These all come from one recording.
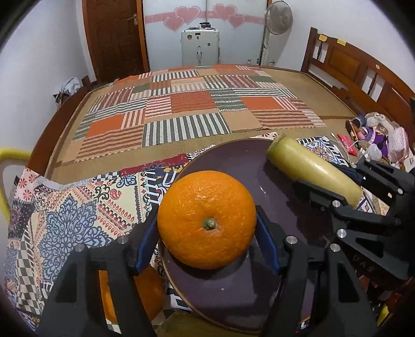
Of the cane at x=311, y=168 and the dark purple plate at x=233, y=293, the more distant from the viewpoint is the cane.
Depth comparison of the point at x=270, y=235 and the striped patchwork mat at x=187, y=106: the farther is the striped patchwork mat at x=187, y=106.
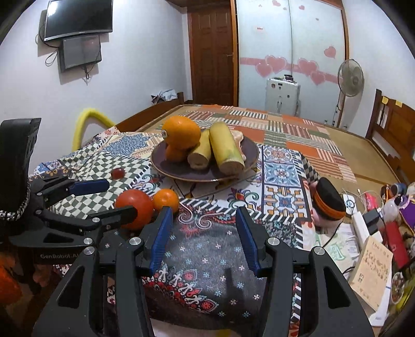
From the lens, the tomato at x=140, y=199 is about 0.165 m away.
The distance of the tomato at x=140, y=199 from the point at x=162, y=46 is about 2.461 m.
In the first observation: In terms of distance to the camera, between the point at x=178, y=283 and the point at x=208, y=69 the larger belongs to the point at x=208, y=69.
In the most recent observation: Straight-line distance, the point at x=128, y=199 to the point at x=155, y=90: 2.141 m.
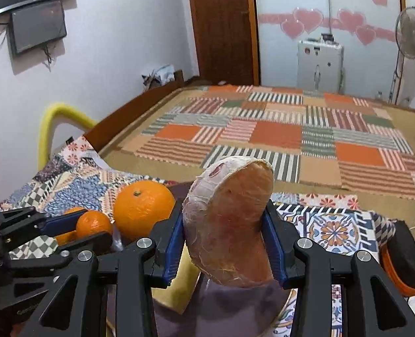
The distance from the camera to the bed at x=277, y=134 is 0.695 m.
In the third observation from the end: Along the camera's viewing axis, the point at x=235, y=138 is 0.491 m out.
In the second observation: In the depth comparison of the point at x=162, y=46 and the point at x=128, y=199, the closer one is the point at x=128, y=199.
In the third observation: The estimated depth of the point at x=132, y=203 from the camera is 0.176 m.
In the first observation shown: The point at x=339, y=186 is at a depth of 0.100 m.
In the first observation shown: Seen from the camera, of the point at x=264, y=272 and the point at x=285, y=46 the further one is the point at x=285, y=46.
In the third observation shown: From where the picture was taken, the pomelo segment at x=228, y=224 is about 0.099 m away.
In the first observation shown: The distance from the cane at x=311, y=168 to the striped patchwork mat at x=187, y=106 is 0.573 m.
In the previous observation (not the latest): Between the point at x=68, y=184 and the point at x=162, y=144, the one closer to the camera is the point at x=68, y=184.
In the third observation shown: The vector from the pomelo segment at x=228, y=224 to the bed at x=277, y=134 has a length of 0.659 m.
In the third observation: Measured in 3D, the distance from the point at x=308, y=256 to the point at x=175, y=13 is 2.758 m.
